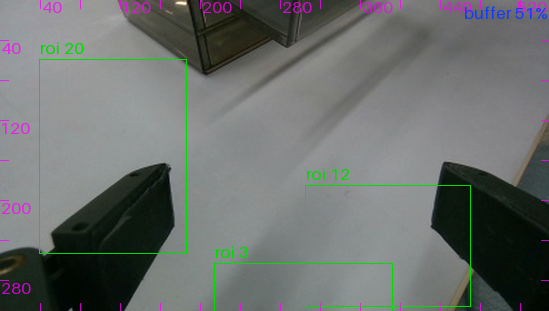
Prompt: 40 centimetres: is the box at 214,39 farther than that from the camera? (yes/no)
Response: No.

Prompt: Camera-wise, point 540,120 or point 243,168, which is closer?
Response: Point 243,168.

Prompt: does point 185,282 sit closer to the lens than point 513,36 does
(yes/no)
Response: Yes.

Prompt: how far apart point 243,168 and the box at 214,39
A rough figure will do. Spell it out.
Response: Eleven centimetres.

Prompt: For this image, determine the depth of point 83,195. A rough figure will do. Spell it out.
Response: Seventeen centimetres.

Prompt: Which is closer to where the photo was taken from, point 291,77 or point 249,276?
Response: Point 249,276.

